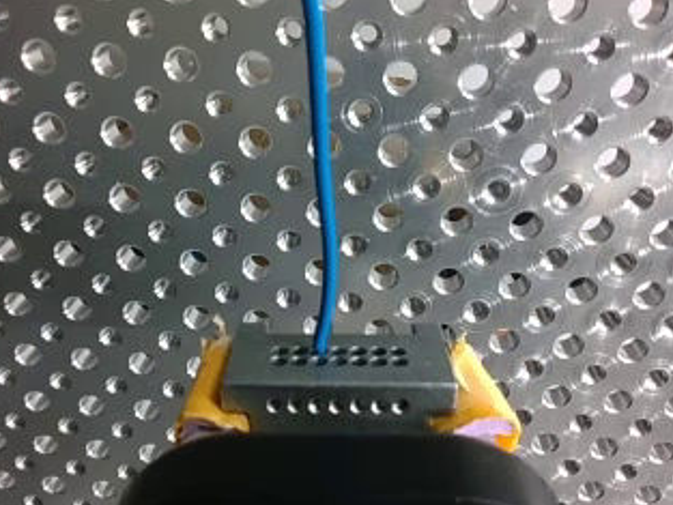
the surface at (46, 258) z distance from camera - 208 mm
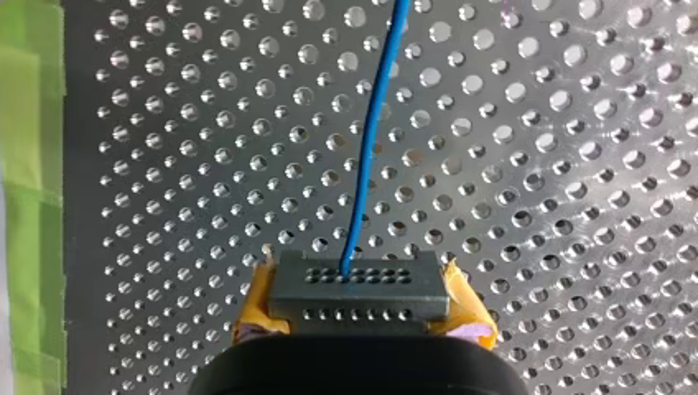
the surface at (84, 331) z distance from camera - 336 mm
